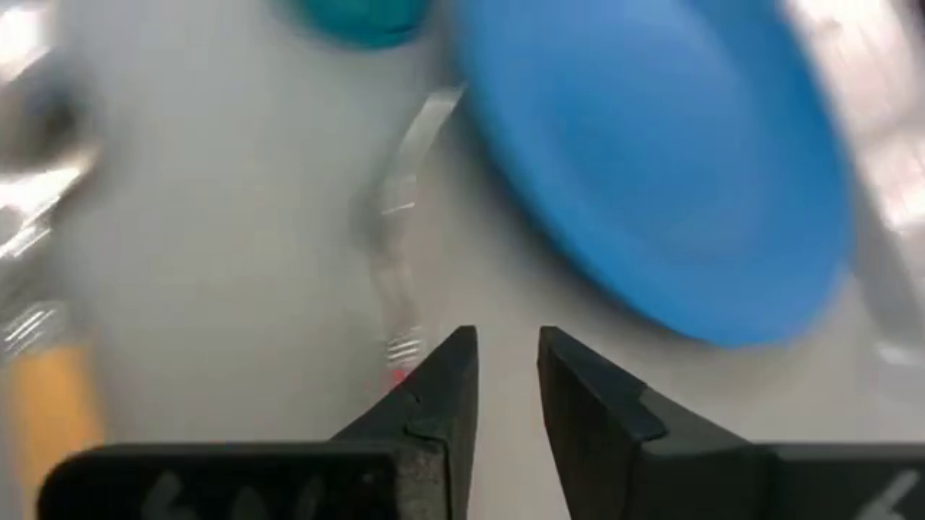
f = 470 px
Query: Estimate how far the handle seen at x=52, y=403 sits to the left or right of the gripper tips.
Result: Just about 4 inches to the left.
